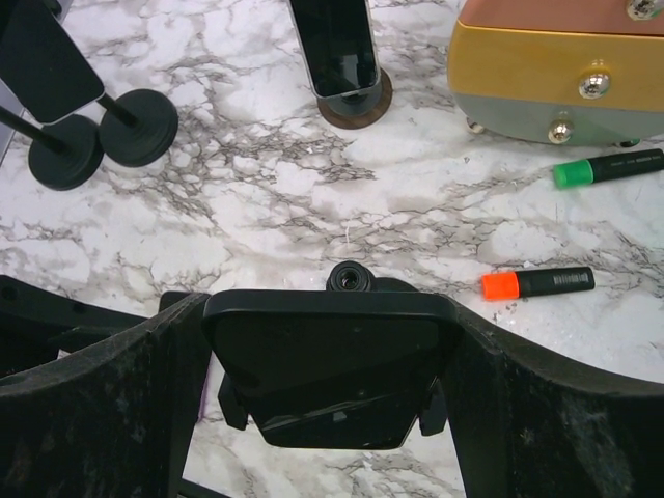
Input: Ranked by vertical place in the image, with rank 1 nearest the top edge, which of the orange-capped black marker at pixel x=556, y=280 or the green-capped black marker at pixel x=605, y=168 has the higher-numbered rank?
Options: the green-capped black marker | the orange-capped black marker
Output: the orange-capped black marker
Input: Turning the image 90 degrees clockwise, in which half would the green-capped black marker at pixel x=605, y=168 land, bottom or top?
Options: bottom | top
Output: bottom
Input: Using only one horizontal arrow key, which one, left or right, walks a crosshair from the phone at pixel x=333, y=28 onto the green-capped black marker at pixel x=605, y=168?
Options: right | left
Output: right
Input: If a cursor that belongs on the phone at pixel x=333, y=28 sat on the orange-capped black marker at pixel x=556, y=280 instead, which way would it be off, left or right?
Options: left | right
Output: right
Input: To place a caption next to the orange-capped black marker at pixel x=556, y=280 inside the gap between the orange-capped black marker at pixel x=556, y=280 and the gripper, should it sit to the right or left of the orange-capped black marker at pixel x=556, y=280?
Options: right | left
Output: left
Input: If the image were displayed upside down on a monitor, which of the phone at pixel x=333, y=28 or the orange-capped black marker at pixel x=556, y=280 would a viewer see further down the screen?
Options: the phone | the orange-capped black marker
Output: the phone
